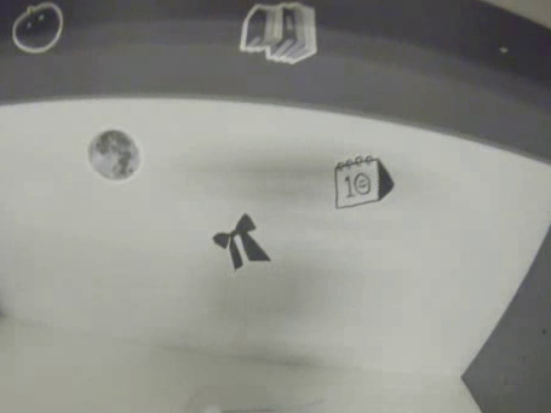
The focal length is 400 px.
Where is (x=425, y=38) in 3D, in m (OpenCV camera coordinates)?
(0.099, -0.130, 0.220)

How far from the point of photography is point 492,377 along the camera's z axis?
0.276 meters

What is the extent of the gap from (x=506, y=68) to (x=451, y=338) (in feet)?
0.854

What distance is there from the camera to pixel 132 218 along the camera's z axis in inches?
10.97

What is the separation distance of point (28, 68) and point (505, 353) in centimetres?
45.5

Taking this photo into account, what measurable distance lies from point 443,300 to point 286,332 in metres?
0.139

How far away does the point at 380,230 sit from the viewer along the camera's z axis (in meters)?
0.275

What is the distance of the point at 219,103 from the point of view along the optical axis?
246mm

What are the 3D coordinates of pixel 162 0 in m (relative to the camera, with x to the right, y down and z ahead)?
(-0.066, -0.159, 0.216)

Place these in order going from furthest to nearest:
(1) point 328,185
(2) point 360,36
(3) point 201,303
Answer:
(3) point 201,303, (1) point 328,185, (2) point 360,36

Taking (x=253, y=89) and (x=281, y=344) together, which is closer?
(x=253, y=89)

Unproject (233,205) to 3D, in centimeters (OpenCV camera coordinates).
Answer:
(-3.0, -0.1, 27.3)

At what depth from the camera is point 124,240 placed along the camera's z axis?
0.286 metres

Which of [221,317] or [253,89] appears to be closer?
[253,89]

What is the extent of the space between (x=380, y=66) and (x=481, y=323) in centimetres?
25.4

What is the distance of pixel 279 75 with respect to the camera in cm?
23.7

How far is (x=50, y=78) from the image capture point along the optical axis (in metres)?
0.233

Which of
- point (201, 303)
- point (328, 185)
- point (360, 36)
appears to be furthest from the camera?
point (201, 303)

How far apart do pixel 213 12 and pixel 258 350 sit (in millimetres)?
309

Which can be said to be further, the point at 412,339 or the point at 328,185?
the point at 412,339

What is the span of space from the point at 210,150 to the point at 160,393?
8.34 inches

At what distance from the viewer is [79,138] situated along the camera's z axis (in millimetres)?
253

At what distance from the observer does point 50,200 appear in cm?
27.2
